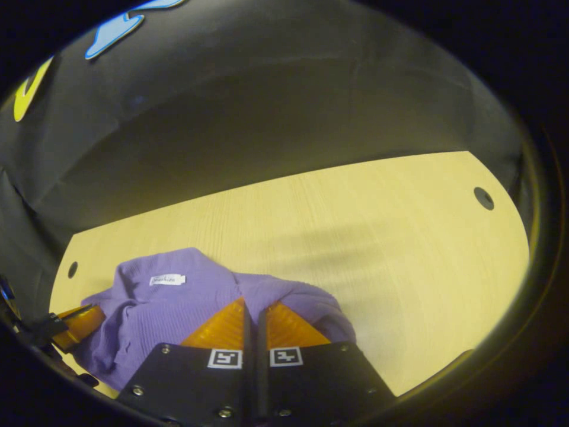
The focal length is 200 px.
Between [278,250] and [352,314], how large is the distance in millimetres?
112

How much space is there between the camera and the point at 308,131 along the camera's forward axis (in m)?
0.24

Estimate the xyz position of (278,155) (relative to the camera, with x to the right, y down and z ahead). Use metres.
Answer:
(-0.006, -0.095, 0.264)

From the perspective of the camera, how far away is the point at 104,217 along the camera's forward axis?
30.2 centimetres

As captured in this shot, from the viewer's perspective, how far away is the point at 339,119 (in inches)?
8.79

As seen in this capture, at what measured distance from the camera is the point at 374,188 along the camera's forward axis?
0.25 metres

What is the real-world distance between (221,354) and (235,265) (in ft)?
0.49

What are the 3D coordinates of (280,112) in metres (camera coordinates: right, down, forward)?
(0.000, -0.141, 0.207)

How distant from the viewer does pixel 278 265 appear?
0.20 meters

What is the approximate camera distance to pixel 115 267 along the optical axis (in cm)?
22.1

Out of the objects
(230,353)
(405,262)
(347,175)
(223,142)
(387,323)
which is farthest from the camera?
(347,175)

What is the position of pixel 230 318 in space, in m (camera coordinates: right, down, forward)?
(-0.032, 0.077, 0.102)

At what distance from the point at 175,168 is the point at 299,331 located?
11.09 inches

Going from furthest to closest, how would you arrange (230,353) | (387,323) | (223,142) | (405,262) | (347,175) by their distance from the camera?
1. (347,175)
2. (223,142)
3. (405,262)
4. (387,323)
5. (230,353)

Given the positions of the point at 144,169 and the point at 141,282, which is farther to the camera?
the point at 144,169

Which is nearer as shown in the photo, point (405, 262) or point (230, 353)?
point (230, 353)

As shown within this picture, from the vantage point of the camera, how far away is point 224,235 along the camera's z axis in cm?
23.8

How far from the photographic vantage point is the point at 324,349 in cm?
6.4

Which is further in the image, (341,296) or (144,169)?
(144,169)

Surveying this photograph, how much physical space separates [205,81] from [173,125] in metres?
0.08

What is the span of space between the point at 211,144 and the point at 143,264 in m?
0.21

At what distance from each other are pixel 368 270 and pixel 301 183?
17.1 cm

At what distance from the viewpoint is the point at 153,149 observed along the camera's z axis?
212 mm
